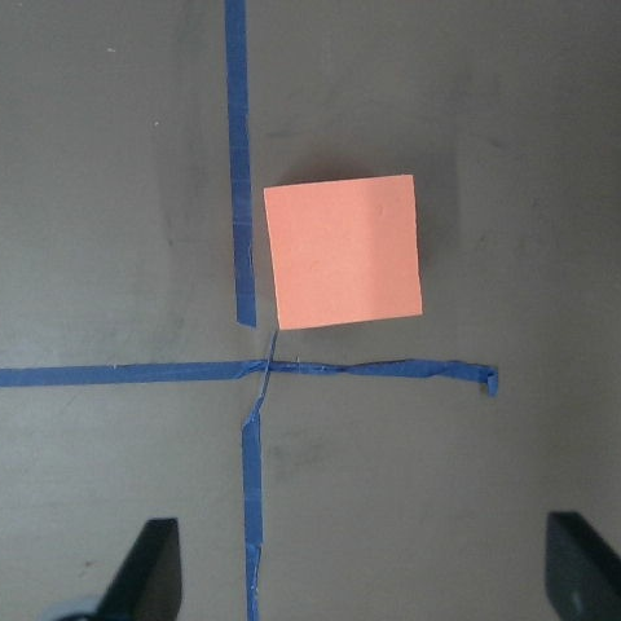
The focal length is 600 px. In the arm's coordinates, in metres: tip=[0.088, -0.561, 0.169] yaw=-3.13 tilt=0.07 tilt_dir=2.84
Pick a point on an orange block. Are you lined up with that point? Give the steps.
Orange block: pixel (342, 236)
Going straight down, the gripper lands at: (319, 384)
Error right in the image ≈ 0.007 m
Error up in the image ≈ 0.078 m
Image right, in the arm's axes = (cos(yaw), sin(yaw)) = (cos(-3.13), sin(-3.13)) = (-1.000, -0.012)
Image up, in the arm's axes = (-sin(yaw), cos(yaw)) = (0.012, -1.000)
Move = error right * image right + error up * image up = 0.007 * (-1.000, -0.012) + 0.078 * (0.012, -1.000) = (-0.006, -0.078) m
Goal = tip + move = (0.088, -0.561) + (-0.006, -0.078) = (0.082, -0.639) m
Distance to move = sqrt((-0.006)^2 + (-0.078)^2) = 0.078 m
Lined up (within 0.02 m)? 0.078 >= 0.02, so no
